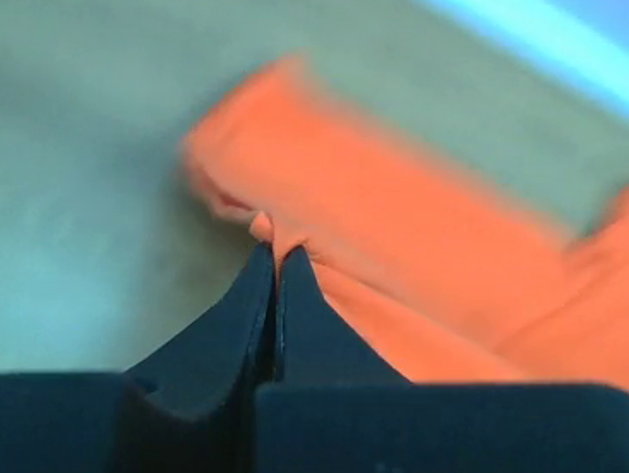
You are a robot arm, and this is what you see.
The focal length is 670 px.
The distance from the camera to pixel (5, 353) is 42.1 centimetres.
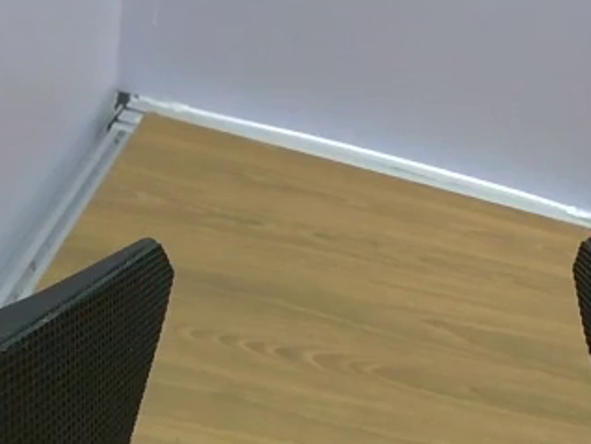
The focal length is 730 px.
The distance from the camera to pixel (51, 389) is 10.8 centimetres.
